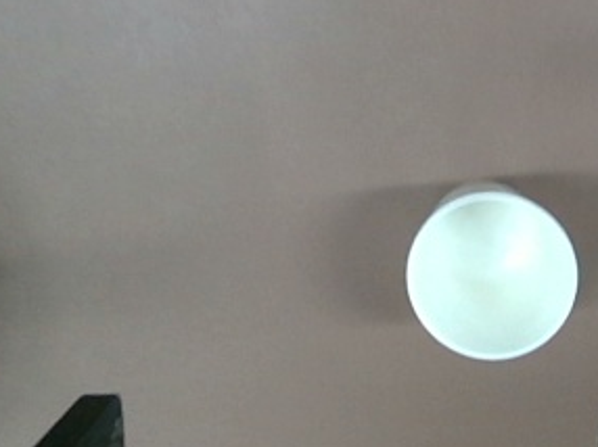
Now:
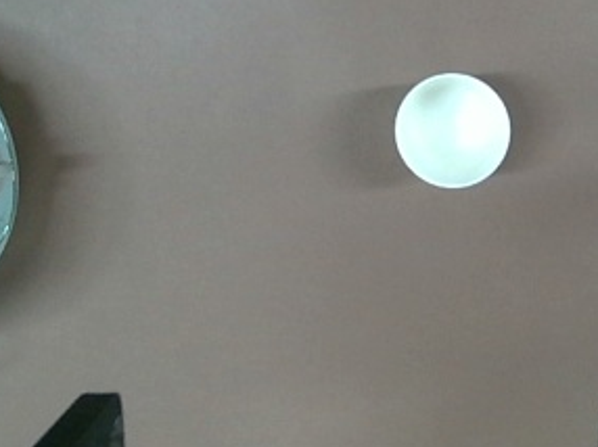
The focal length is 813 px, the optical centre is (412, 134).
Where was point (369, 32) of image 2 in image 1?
[377, 110]
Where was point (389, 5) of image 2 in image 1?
[407, 73]
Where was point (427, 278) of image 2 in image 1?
[450, 446]
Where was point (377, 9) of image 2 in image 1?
[389, 78]
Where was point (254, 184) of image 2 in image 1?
[215, 312]
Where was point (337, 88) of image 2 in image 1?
[332, 186]
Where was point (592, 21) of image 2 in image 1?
out of view
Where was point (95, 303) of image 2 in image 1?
out of view
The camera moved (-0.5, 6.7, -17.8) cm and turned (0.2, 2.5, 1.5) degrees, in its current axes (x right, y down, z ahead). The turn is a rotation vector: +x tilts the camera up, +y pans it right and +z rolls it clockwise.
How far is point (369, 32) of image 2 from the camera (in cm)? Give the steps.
Match in image 1: (377, 110)
Lens distortion: small
With the camera's turn undone = (377, 110) rotated by (-0.2, -2.5, -1.5) degrees = (341, 114)
Shift in y = 114 - 32 = 82 px
Pixels from centre = 114 - 134 = -20 px
Depth = (focal length * move down - pixels from centre * move ahead) / shift = (813 * 6.7 - (-20) * (-17.8)) / 82 = (5447.1 - 356) / 82 = 5091.1 / 82 = 62.1 cm
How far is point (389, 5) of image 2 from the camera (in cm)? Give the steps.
Match in image 1: (407, 73)
Lens distortion: small
With the camera's turn undone = (407, 73) rotated by (-0.2, -2.5, -1.5) degrees = (370, 76)
Shift in y = 76 - 5 = 71 px
Pixels from centre = 76 - 134 = -58 px
Depth = (focal length * move down - pixels from centre * move ahead) / shift = (813 * 6.7 - (-58) * (-17.8)) / 71 = (5447.1 - 1032.4) / 71 = 4414.7 / 71 = 62.2 cm
